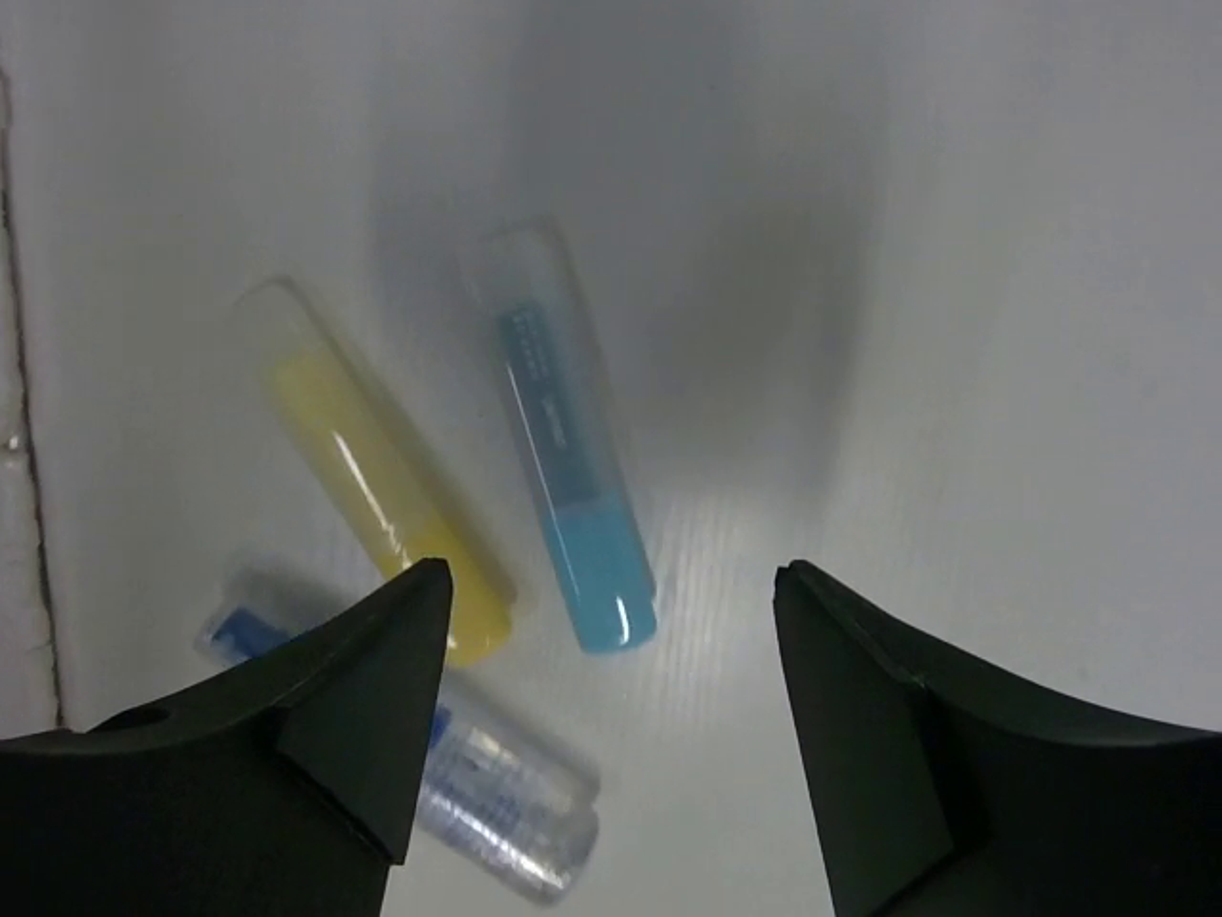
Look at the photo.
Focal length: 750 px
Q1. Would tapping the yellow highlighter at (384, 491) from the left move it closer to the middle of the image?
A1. Yes

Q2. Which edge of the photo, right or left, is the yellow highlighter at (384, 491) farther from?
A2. Right

